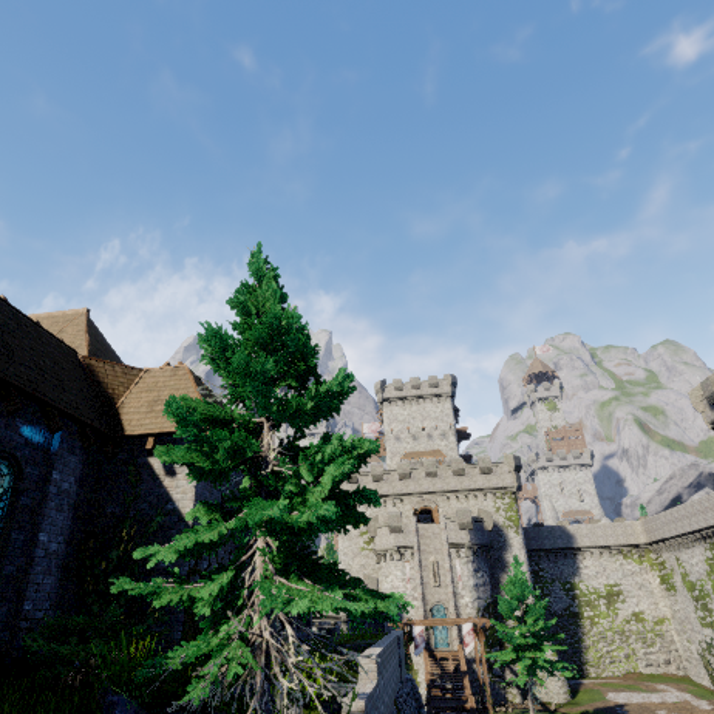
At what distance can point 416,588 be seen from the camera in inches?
1870

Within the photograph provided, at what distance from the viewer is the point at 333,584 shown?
7.22 metres

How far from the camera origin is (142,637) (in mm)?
9467

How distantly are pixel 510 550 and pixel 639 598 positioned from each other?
56.7 ft

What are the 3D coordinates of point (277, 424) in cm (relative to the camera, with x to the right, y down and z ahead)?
(-146, 127, 900)

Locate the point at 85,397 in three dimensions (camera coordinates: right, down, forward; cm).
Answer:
(-788, 124, 1418)

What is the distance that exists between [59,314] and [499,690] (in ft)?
155

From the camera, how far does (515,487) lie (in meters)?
53.4

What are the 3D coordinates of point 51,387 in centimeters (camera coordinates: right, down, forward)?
(-786, 82, 1257)

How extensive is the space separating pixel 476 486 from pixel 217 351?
49.7 meters

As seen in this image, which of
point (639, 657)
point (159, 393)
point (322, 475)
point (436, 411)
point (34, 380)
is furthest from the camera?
point (436, 411)

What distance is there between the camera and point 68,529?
12398mm

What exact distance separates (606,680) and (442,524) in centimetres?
2261

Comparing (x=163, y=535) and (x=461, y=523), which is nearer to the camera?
(x=163, y=535)

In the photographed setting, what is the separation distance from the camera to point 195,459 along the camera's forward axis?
872 cm

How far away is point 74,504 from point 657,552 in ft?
201

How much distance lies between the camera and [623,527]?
57667 mm

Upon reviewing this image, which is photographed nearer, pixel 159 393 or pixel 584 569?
pixel 159 393

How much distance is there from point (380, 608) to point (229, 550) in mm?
10157

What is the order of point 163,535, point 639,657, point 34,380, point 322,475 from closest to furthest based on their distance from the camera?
point 322,475 → point 34,380 → point 163,535 → point 639,657

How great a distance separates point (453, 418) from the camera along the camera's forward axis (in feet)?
228

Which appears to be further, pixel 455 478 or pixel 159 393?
pixel 455 478

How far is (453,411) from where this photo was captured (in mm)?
70190
